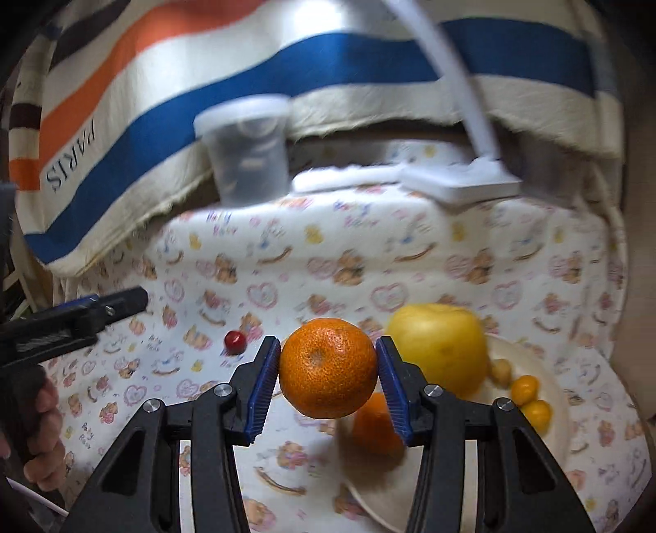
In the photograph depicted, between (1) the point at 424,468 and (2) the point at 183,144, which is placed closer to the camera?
(1) the point at 424,468

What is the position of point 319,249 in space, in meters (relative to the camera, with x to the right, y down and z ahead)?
(-0.008, -0.025, 0.231)

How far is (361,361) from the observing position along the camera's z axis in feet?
0.349

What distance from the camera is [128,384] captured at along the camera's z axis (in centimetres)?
20.8

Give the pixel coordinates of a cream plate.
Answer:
(552, 394)

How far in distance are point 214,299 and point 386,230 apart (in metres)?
0.209

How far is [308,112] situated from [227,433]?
26.8 cm

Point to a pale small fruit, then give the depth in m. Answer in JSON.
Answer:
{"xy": [502, 371], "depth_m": 0.171}

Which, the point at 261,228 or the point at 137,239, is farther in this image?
the point at 137,239

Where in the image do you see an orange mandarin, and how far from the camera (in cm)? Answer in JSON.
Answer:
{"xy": [328, 367], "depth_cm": 10.3}

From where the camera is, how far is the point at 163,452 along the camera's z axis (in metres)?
0.050

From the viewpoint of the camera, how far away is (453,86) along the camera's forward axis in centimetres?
16.8

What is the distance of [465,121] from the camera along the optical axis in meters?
0.200

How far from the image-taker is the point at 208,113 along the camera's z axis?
0.599ft

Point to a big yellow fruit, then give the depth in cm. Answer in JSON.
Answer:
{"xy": [441, 347], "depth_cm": 14.1}

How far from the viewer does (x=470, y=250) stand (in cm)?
21.1

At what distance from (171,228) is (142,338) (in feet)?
0.570

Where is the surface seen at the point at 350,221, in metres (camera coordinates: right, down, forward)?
(0.020, -0.049, 0.217)

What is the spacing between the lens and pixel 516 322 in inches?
8.49

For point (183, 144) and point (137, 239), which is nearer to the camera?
point (183, 144)

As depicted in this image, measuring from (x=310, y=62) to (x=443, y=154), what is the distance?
198 mm
